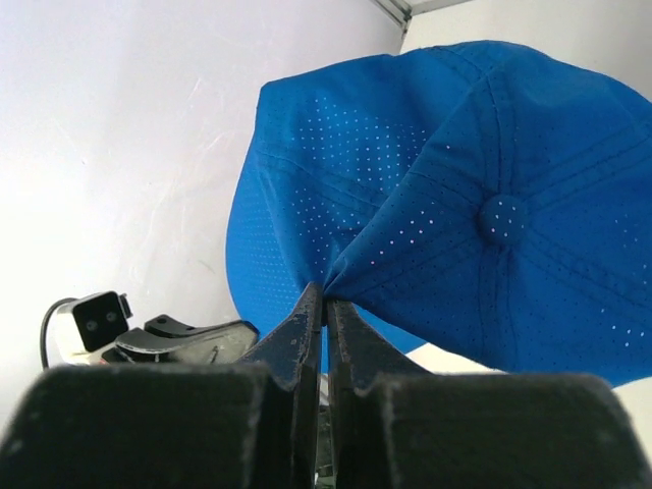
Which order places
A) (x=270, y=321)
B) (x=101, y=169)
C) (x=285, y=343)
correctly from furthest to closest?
(x=101, y=169) > (x=270, y=321) > (x=285, y=343)

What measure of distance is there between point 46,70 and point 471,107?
1.964ft

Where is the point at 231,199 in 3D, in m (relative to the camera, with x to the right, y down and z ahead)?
(-0.180, -0.083, 0.734)

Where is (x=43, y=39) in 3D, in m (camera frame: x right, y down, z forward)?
(-0.379, -0.272, 0.522)

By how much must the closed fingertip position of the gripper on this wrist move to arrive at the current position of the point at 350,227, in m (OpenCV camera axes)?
(0.011, -0.024, 0.020)

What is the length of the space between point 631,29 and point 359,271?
22.09 inches

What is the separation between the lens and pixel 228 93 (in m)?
0.68

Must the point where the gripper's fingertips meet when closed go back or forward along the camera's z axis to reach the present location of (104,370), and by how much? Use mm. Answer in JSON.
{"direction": "back", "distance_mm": 115}

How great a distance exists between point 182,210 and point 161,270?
112mm

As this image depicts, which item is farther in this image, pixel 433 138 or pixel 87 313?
pixel 87 313

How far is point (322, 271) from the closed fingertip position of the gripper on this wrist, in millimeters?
16

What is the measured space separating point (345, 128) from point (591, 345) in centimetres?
13.5

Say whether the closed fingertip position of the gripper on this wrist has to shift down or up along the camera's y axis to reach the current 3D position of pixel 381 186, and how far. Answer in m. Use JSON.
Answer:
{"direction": "up", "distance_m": 0.041}

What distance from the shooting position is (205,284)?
2.450ft

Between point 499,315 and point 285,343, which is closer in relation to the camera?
point 285,343

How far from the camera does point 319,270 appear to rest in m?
0.17

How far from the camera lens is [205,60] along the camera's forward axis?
64.7 centimetres

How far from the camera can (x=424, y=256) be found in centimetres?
15.6

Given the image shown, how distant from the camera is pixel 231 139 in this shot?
707 millimetres

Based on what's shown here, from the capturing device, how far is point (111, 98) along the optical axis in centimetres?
58.4

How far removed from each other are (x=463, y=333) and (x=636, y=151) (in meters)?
0.10

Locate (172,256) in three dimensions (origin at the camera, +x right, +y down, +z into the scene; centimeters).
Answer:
(-27.5, 2.1, 69.7)

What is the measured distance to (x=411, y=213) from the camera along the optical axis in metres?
0.16

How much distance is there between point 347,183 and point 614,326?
0.12 metres

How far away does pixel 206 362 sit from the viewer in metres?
0.29

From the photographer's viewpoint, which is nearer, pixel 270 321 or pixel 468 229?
pixel 468 229

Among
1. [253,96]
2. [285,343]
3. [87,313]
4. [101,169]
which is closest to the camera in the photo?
[285,343]
